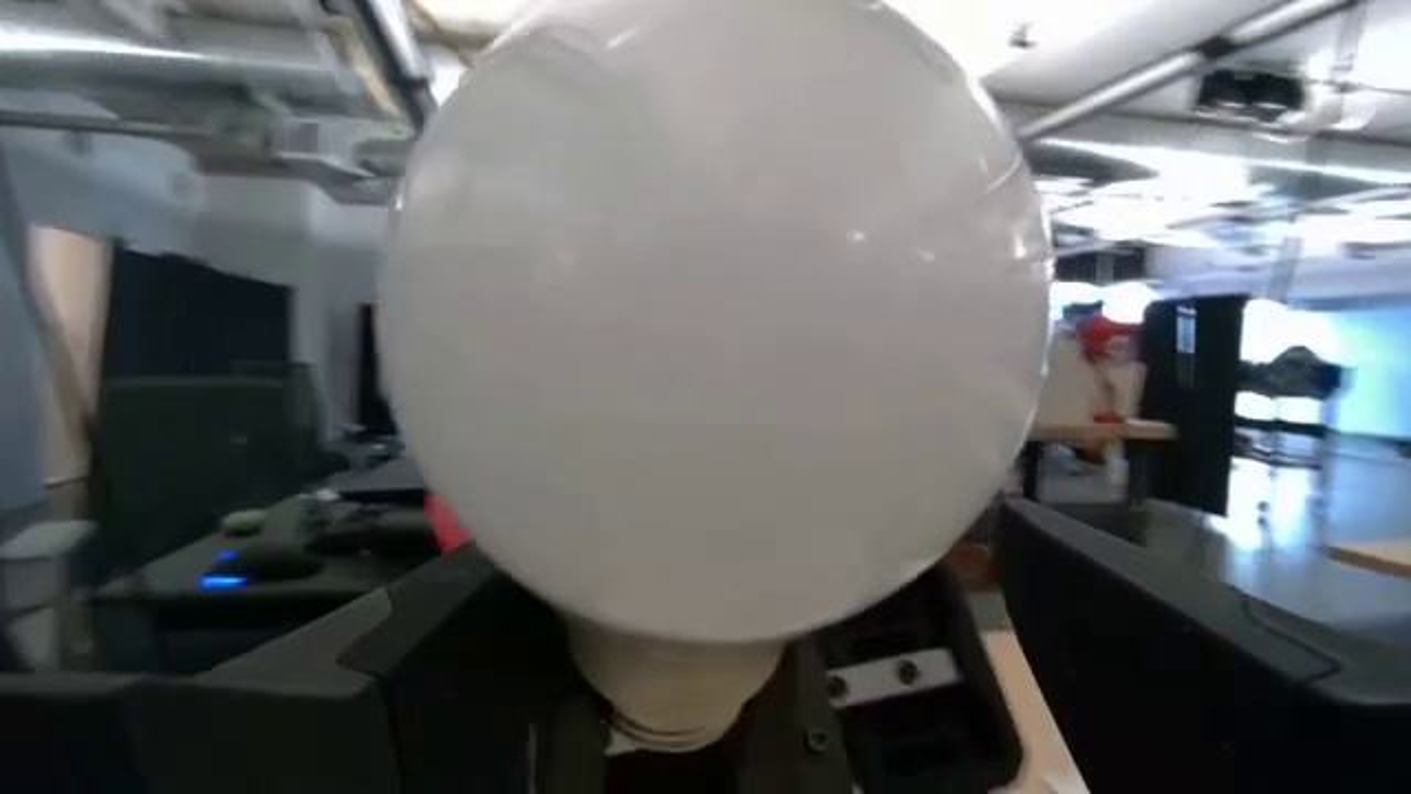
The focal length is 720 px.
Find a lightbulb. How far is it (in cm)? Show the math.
Pixel: (711, 331)
Edges: (378, 323), (1048, 323)
Size in the image = 1048 − 378 = 670 px
Physical size ≈ 6.3 cm
Distance = focal length × physical size ÷ size in the image = 720 × 6.3 ÷ 670 = 6.8 cm
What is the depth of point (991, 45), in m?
3.602
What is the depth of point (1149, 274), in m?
4.976
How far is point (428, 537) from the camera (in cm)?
89.7
